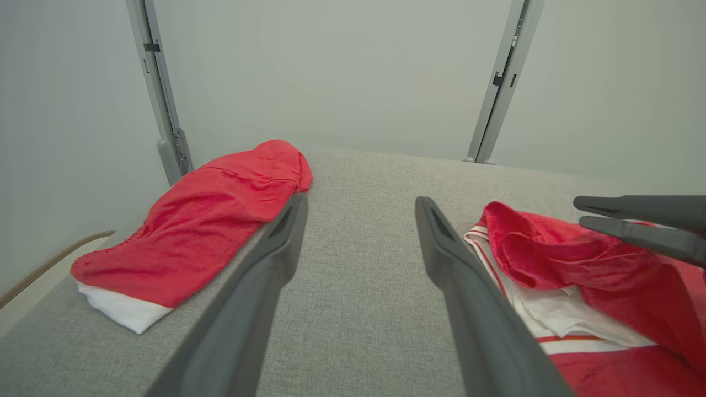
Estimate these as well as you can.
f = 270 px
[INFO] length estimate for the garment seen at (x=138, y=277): 259 millimetres
